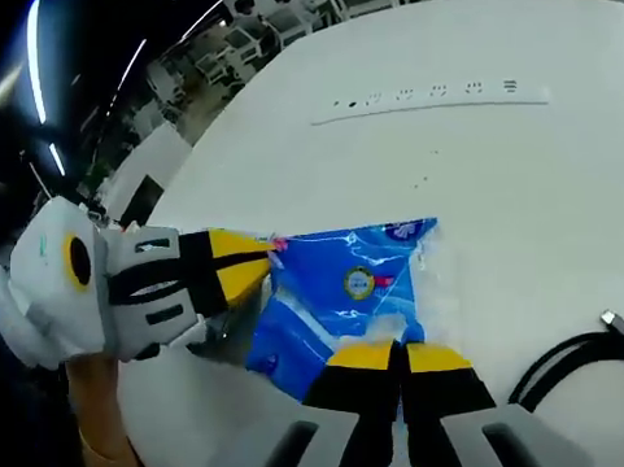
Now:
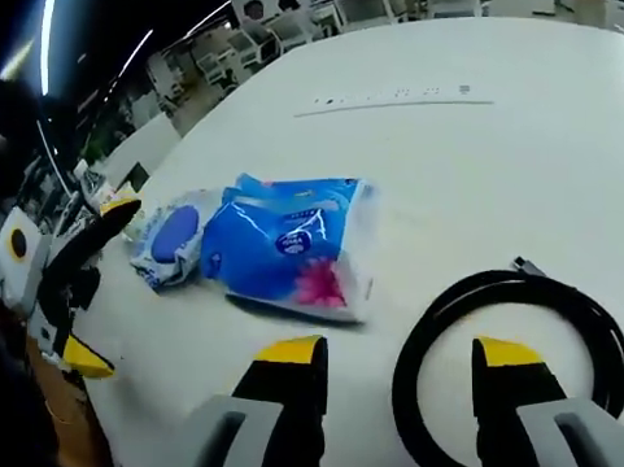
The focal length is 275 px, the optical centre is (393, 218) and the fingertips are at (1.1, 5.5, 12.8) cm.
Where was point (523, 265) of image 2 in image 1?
[612, 320]
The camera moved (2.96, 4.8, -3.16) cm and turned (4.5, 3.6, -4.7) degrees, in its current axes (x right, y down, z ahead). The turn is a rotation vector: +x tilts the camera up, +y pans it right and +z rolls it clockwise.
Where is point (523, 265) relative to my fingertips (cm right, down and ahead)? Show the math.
Match in image 1: (612, 320)
Lens distortion: too large to triangulate
Depth by eye: about 15.3 cm
Right of the camera: about 8.0 cm
Down from the camera: about 2.9 cm
From the fingertips = (right, down, depth) - fingertips = (8.0, 2.9, 15.3) - (1.1, 5.5, 12.8) = (6.9, -2.6, 2.5) cm
Would closing now pinch that exact spot? no
